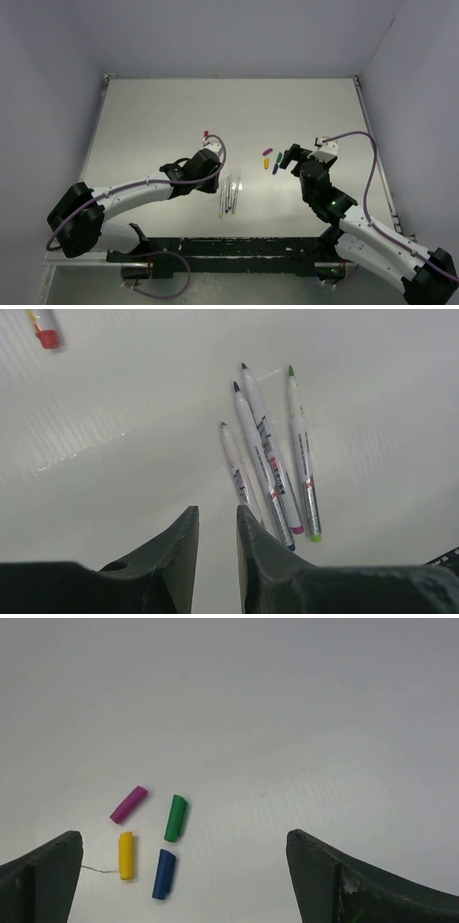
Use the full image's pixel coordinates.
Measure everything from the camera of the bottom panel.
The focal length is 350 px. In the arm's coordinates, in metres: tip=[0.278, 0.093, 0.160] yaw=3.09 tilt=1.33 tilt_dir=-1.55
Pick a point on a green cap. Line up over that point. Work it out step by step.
Green cap: pixel (177, 819)
Where the gripper would land: (235, 893)
Error right in the image ≈ -0.046 m
Error up in the image ≈ 0.064 m
Image right, in the arm's axes = (cos(yaw), sin(yaw)) = (cos(3.09), sin(3.09)) = (-0.999, 0.052)
Image up, in the arm's axes = (-sin(yaw), cos(yaw)) = (-0.052, -0.999)
Move = error right × image right + error up × image up = -0.046 × (-0.999, 0.052) + 0.064 × (-0.052, -0.999) = (0.043, -0.066) m
New position = tip + move = (0.278, 0.093) + (0.043, -0.066) = (0.321, 0.027) m
Length of the move = √(0.043² + (-0.066)²) = 0.079 m
Already lined up (within 0.02 m)? 0.079 ≥ 0.02, so no
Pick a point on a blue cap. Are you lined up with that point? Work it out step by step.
Blue cap: pixel (163, 873)
Where the gripper would land: (235, 893)
Error right in the image ≈ -0.058 m
Error up in the image ≈ 0.017 m
Image right, in the arm's axes = (cos(yaw), sin(yaw)) = (cos(3.09), sin(3.09)) = (-0.999, 0.052)
Image up, in the arm's axes = (-sin(yaw), cos(yaw)) = (-0.052, -0.999)
Move = error right × image right + error up × image up = -0.058 × (-0.999, 0.052) + 0.017 × (-0.052, -0.999) = (0.057, -0.020) m
New position = tip + move = (0.278, 0.093) + (0.057, -0.020) = (0.335, 0.073) m
Length of the move = √(0.057² + (-0.020)²) = 0.060 m
Lined up (within 0.02 m)? 0.060 ≥ 0.02, so no
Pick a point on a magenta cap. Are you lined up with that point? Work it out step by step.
Magenta cap: pixel (130, 803)
Where the gripper would land: (235, 893)
Error right in the image ≈ -0.092 m
Error up in the image ≈ 0.083 m
Image right, in the arm's axes = (cos(yaw), sin(yaw)) = (cos(3.09), sin(3.09)) = (-0.999, 0.052)
Image up, in the arm's axes = (-sin(yaw), cos(yaw)) = (-0.052, -0.999)
Move = error right × image right + error up × image up = -0.092 × (-0.999, 0.052) + 0.083 × (-0.052, -0.999) = (0.088, -0.088) m
New position = tip + move = (0.278, 0.093) + (0.088, -0.088) = (0.366, 0.005) m
Length of the move = √(0.088² + (-0.088)²) = 0.124 m
Lined up (within 0.02 m)? 0.124 ≥ 0.02, so no
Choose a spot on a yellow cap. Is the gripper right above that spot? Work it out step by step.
Yellow cap: pixel (126, 854)
Where the gripper would land: (235, 893)
Error right in the image ≈ -0.093 m
Error up in the image ≈ 0.035 m
Image right, in the arm's axes = (cos(yaw), sin(yaw)) = (cos(3.09), sin(3.09)) = (-0.999, 0.052)
Image up, in the arm's axes = (-sin(yaw), cos(yaw)) = (-0.052, -0.999)
Move = error right × image right + error up × image up = -0.093 × (-0.999, 0.052) + 0.035 × (-0.052, -0.999) = (0.091, -0.040) m
New position = tip + move = (0.278, 0.093) + (0.091, -0.040) = (0.369, 0.053) m
Length of the move = √(0.091² + (-0.040)²) = 0.099 m
Lined up (within 0.02 m)? 0.099 ≥ 0.02, so no
